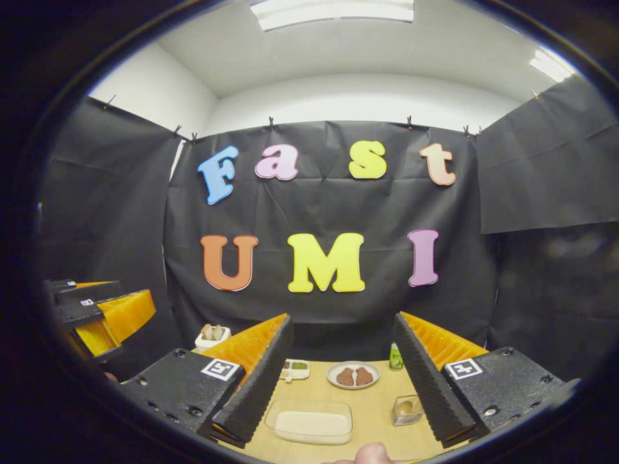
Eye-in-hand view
### Which has more distance from the camera: pixel <300, 97> or pixel <220, 231>?
pixel <300, 97>

### Between pixel <497, 149> and pixel <458, 327>, what's the distance, in inches?
45.8

### Can you tell how far pixel <501, 278> is from the camera, in inches?
27.5

### Camera distance of pixel <458, 327>, in inches?
30.0

### If I drew a straight line from pixel <220, 231> to pixel <358, 245>, how long would it be, in inches?
26.7

